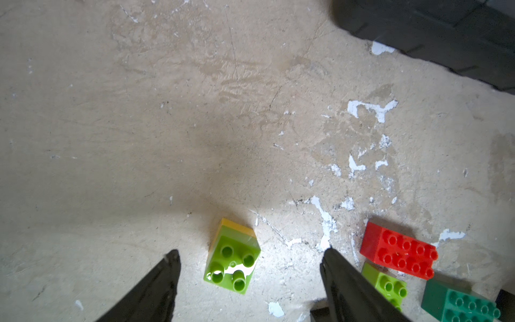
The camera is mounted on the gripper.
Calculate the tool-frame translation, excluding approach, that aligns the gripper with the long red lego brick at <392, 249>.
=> Right 5.0 inches, then down 2.4 inches.
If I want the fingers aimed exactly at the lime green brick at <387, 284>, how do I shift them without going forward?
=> Right 4.8 inches, then down 3.3 inches.
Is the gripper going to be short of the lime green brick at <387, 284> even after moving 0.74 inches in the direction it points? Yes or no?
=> Yes.
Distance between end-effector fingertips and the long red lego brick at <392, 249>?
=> Approx. 5.9 inches.
